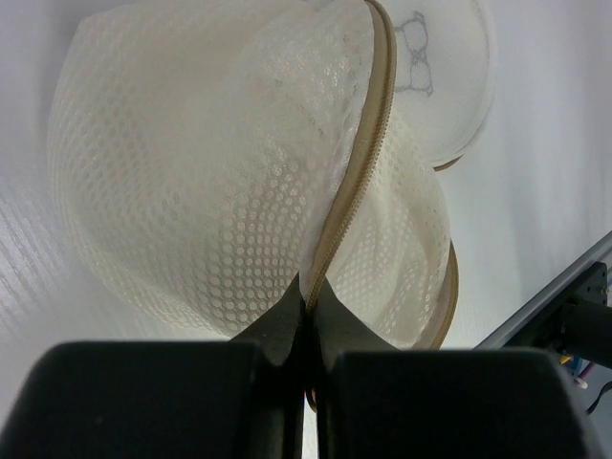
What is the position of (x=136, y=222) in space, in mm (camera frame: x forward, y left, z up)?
(146, 69, 4)

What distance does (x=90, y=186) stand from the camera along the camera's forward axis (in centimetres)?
15.1

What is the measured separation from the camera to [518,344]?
364 millimetres

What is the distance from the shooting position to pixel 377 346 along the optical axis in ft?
0.253

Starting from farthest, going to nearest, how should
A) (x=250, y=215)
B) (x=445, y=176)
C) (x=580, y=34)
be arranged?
(x=580, y=34) → (x=445, y=176) → (x=250, y=215)

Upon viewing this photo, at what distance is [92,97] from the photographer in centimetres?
15.0

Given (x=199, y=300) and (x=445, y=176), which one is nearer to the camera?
(x=199, y=300)

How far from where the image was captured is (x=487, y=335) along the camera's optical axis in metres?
0.351

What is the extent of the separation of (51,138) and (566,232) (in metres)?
0.469

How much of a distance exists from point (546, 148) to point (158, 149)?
1.175 ft

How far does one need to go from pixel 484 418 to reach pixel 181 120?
0.157 metres

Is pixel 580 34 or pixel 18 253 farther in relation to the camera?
pixel 580 34

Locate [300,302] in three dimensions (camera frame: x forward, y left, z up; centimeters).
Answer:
(10.9, 0.3, -2.1)

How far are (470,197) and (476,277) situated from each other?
0.074 m

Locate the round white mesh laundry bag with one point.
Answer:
[210,172]

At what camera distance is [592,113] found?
0.395 meters

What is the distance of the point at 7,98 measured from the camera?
0.143m

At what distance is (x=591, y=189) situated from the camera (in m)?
0.423
